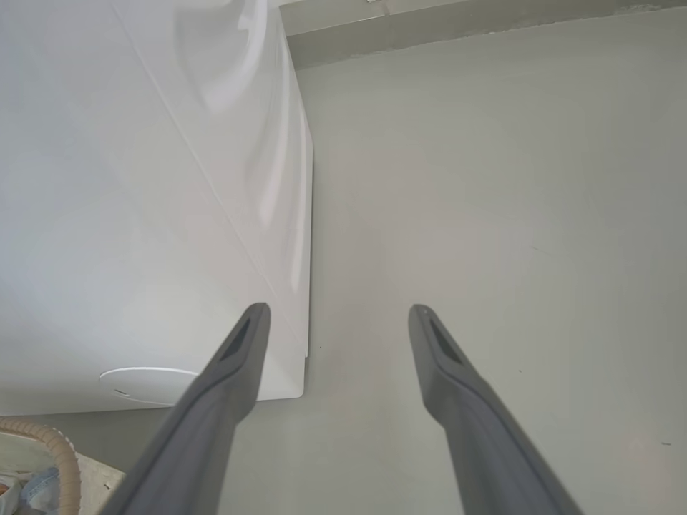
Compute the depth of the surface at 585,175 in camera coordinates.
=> 17.9 in
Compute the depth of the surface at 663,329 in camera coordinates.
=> 12.8 in
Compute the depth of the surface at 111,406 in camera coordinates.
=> 13.2 in
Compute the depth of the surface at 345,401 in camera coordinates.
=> 13.0 in
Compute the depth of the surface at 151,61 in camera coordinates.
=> 5.3 in
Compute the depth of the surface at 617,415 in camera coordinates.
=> 11.4 in
